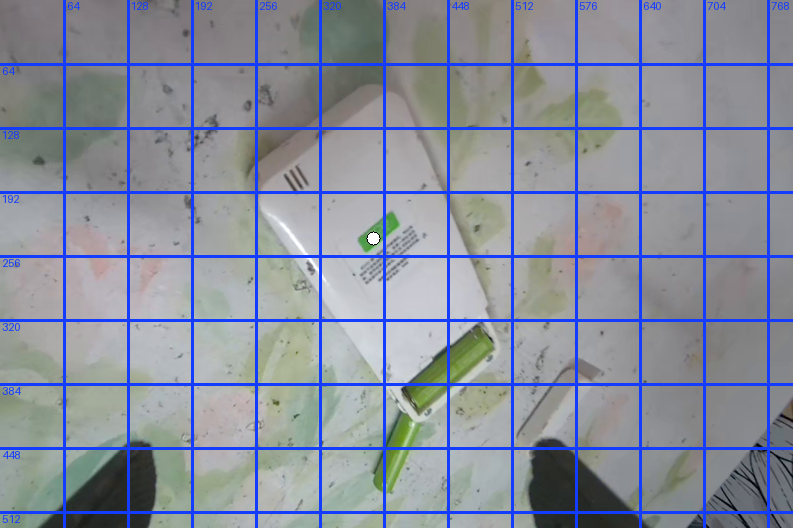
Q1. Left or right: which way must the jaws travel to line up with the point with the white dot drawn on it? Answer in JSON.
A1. {"estimate": "right"}

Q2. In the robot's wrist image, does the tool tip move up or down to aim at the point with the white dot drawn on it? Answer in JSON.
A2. {"estimate": "up"}

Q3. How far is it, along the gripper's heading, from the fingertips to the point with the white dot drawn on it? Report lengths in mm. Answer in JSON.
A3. {"estimate_mm": 71}

